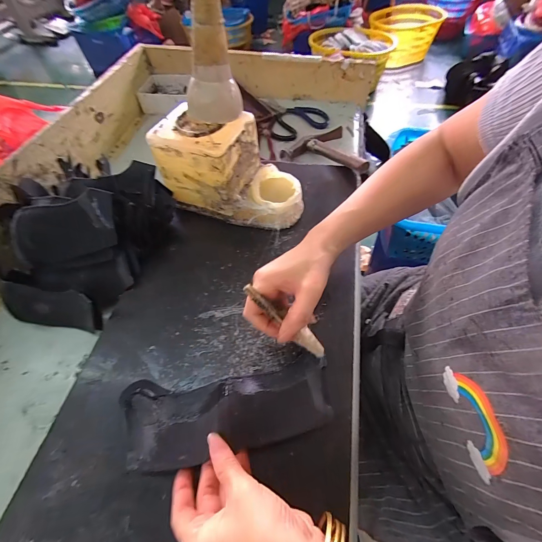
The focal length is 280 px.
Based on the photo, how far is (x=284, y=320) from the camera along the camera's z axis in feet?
0.833

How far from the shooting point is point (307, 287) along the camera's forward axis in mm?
255

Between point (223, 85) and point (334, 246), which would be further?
point (223, 85)

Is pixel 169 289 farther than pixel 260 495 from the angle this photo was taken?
Yes

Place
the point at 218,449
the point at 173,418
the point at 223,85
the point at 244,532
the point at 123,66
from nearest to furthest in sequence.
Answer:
the point at 244,532 → the point at 218,449 → the point at 173,418 → the point at 223,85 → the point at 123,66

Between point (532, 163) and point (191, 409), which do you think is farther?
point (191, 409)

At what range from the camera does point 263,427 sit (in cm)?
26.7

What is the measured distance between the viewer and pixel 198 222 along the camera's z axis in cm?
44.3

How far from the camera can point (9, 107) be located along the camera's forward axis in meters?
1.094

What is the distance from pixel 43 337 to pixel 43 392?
0.242 ft

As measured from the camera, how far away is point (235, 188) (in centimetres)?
39.5

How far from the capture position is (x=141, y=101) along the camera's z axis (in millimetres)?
667

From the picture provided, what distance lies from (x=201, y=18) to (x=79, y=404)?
0.426 metres

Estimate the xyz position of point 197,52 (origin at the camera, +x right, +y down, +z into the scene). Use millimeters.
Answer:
(-83, -248, 319)

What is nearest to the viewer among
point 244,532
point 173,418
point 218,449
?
point 244,532

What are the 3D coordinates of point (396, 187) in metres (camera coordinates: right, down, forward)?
(0.135, -0.089, 0.300)

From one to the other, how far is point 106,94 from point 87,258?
16.47 inches

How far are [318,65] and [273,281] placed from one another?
0.607 metres

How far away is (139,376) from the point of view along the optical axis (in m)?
0.308

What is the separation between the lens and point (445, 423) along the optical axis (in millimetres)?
213

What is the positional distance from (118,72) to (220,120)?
41.7 centimetres

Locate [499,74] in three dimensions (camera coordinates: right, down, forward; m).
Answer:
(1.600, -1.372, 1.967)

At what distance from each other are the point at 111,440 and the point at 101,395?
47 mm
